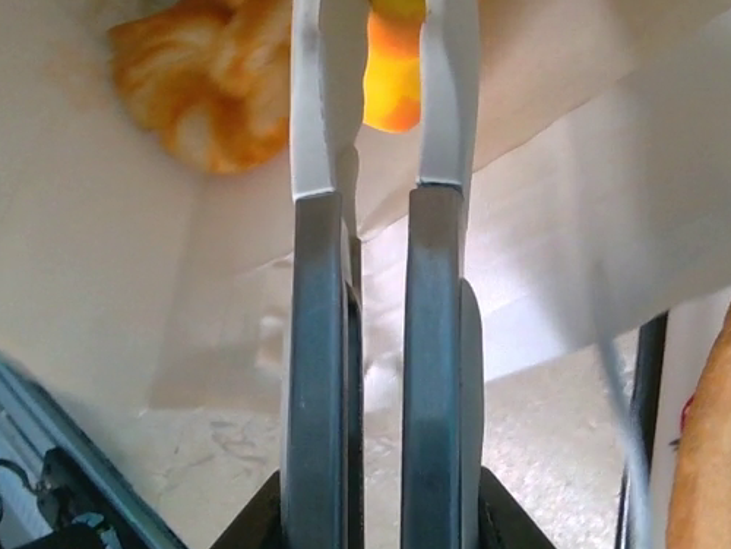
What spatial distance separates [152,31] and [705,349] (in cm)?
22.5

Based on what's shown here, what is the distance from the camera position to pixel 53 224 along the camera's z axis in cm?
17.3

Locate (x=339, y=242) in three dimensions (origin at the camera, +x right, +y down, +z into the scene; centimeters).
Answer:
(-0.4, -0.5, 8.8)

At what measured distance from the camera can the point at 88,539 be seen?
415mm

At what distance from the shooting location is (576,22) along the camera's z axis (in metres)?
0.214

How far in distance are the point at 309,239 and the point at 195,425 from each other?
0.322 meters

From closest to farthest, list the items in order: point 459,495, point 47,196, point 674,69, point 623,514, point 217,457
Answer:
1. point 459,495
2. point 47,196
3. point 674,69
4. point 623,514
5. point 217,457

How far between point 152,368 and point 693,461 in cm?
17.1

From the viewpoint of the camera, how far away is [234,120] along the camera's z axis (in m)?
0.214

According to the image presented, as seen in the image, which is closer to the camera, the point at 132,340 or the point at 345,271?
the point at 345,271

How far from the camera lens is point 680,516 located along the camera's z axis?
0.172m

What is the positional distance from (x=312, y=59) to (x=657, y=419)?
0.181m

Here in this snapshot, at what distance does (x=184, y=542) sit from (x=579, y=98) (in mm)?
371

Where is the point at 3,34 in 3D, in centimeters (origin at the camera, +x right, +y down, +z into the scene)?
(-11.1, -7.3, 17.8)

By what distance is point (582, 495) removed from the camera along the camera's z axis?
0.232 m

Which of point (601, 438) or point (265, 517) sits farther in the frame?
point (601, 438)

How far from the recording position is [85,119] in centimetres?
19.6

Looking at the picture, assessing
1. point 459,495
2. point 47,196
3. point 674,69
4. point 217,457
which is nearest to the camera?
point 459,495

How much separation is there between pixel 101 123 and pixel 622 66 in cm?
18.5

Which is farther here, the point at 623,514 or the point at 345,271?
the point at 623,514

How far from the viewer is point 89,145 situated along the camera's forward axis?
7.63 inches

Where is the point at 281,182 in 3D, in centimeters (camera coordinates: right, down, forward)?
(-3.2, -3.5, 22.2)

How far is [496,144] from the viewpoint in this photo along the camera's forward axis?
235mm
